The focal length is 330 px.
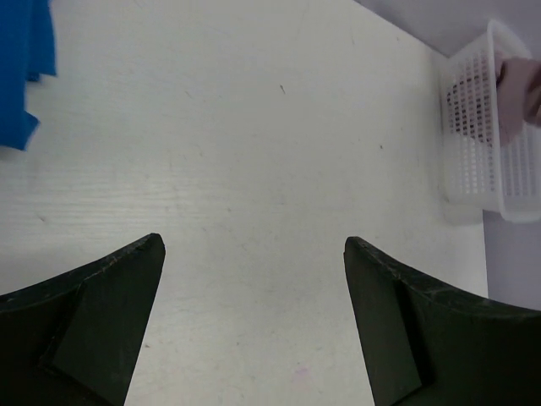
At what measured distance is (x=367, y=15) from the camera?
514mm

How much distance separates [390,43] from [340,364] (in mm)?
504

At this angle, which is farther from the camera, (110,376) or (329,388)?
(329,388)

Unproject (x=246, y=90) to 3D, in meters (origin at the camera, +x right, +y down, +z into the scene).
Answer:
(-0.020, -0.128, 0.365)

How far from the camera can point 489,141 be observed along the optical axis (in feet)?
1.802

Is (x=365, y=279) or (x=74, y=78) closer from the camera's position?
(x=365, y=279)

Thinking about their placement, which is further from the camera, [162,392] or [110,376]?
[162,392]

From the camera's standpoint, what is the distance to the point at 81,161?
26.3cm

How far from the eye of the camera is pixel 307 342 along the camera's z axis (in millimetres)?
400

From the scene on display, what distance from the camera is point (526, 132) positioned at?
70.8 centimetres

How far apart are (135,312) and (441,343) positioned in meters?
0.100

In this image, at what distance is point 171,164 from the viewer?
308 millimetres

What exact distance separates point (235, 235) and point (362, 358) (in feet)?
0.891

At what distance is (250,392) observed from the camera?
0.347m

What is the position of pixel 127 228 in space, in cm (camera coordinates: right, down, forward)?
(-11.6, 1.9, 28.1)

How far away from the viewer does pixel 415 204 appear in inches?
22.35

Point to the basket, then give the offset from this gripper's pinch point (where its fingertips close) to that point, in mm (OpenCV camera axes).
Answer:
(485, 143), offset (379, -123, 405)

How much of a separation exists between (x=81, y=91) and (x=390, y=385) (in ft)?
0.950
